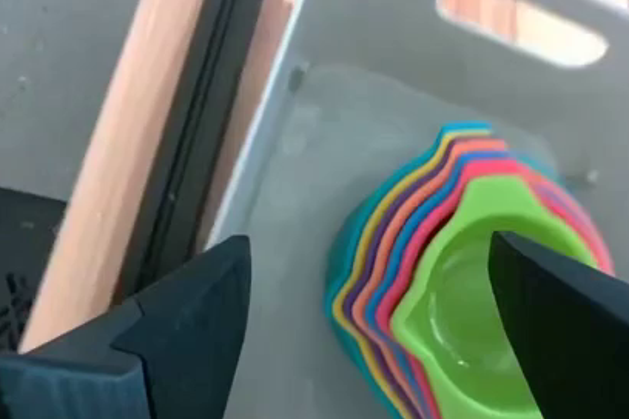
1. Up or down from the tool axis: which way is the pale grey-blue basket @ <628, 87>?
up
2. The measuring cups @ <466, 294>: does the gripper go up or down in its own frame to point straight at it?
down
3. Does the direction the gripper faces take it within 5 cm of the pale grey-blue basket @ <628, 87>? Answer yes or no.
no
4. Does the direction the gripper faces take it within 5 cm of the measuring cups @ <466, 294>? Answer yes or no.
yes
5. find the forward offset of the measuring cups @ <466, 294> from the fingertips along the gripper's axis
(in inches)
around 0.7 in
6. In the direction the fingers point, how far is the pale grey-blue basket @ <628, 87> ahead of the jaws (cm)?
around 7.2 cm
